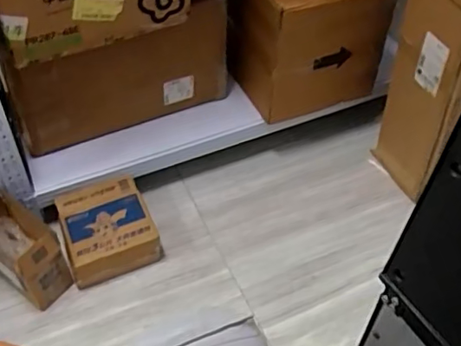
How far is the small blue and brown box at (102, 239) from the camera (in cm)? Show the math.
Opposite edges: (92, 183), (122, 274)
Actual span ~ 22.6 cm
Apparent span = sqrt((122 - 92)**2 + (274 - 183)**2) = 96 px
Focal length ~ 560 px
Distance = focal length * actual span / apparent span = 560 * 22.6 / 96 = 131.8 cm
